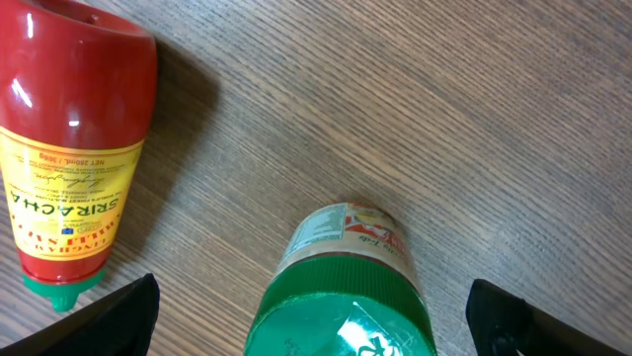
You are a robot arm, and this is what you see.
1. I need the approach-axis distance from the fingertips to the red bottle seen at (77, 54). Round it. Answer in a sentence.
In the pointing direction, the distance still to close between the jaws and the red bottle seen at (77, 54) is 6 cm.
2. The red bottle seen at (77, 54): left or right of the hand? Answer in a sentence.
To grasp the red bottle seen at (77, 54), the jaws have to slide left.
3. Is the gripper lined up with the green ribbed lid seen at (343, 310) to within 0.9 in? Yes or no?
yes
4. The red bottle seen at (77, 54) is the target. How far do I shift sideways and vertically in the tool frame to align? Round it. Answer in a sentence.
It's 9 cm to the left and 6 cm up in the gripper's frame.
